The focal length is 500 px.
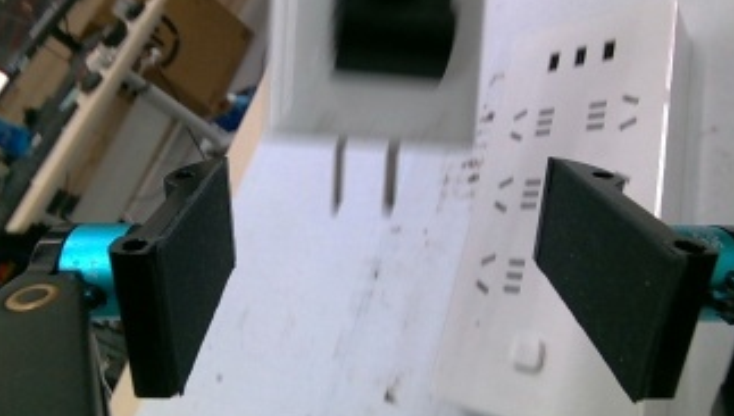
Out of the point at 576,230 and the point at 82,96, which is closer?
the point at 576,230

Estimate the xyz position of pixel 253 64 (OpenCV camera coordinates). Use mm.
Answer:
(-577, -726, 2443)

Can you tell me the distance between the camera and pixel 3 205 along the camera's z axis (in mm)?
1319

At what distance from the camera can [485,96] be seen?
1.089 feet

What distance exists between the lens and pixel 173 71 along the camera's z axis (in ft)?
7.267

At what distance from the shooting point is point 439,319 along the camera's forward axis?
27.4cm

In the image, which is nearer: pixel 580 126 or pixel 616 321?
pixel 616 321

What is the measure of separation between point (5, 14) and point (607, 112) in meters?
1.957

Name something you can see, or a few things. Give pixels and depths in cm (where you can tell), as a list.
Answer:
- charger (305,60)
- strip (587,142): 23.5 cm

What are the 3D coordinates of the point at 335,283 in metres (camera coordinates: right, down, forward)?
(-0.022, 0.050, 0.336)

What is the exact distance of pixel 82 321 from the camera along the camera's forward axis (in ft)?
0.205

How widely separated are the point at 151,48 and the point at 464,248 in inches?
87.35

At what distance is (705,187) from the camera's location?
222mm

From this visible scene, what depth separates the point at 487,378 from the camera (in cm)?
21.2

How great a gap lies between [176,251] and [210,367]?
33.2 cm

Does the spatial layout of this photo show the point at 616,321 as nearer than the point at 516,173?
Yes

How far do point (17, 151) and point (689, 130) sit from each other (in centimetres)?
189.6

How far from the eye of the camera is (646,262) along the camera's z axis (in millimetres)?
78
